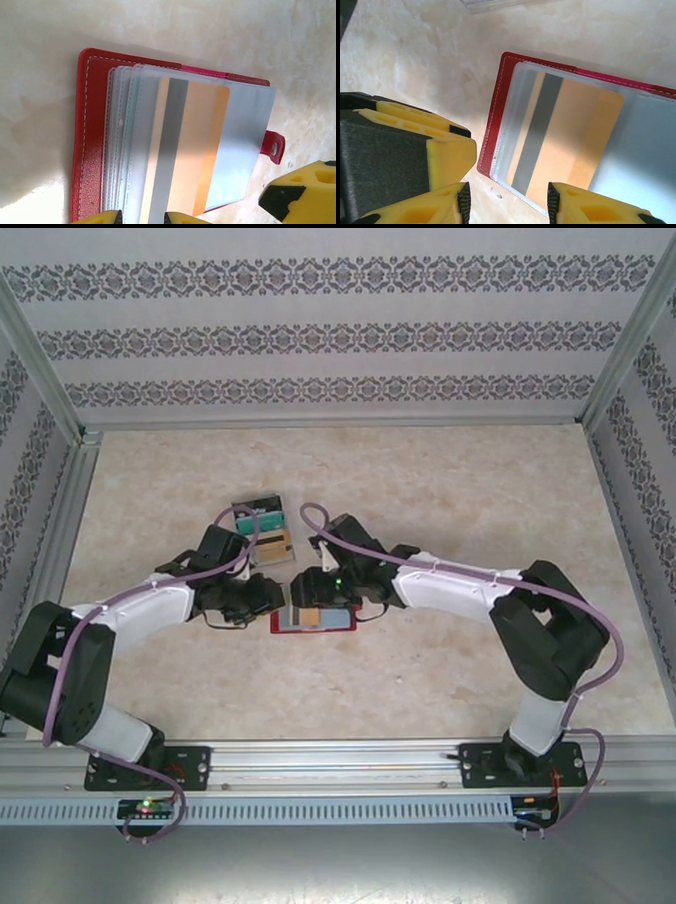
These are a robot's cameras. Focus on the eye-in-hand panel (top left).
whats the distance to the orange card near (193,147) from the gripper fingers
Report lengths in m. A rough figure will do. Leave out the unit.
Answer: 0.06
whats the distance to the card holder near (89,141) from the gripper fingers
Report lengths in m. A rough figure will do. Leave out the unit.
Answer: 0.04
